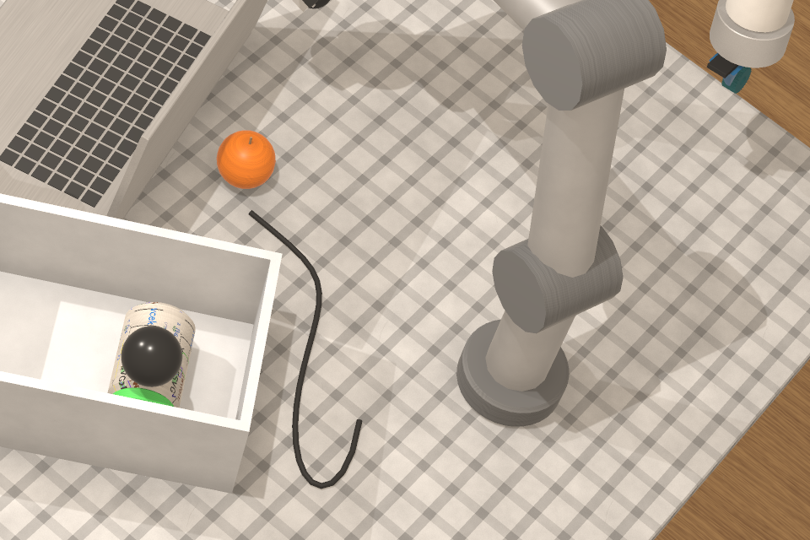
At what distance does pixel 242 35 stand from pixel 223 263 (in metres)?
0.314

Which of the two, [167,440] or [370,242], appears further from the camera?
[370,242]

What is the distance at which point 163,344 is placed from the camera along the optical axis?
206.1 cm

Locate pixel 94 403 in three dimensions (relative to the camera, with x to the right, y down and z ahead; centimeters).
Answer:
(-28.0, 12.1, 202.9)

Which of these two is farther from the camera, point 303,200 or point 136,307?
point 303,200

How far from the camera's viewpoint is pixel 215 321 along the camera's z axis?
2234 millimetres

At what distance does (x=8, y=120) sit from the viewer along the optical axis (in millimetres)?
2308

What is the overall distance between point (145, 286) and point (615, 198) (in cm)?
53.5

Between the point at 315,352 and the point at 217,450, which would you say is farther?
the point at 315,352

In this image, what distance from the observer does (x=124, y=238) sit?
7.036 feet

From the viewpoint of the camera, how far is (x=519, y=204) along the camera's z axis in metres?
2.391

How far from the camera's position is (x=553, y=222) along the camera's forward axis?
6.623 feet

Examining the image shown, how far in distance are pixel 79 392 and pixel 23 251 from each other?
8.61 inches

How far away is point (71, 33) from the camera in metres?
2.386

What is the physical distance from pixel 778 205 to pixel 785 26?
27.6cm

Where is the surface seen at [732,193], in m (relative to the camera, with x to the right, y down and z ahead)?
(0.358, -0.083, 2.457)

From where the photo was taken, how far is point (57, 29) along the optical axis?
7.823 feet
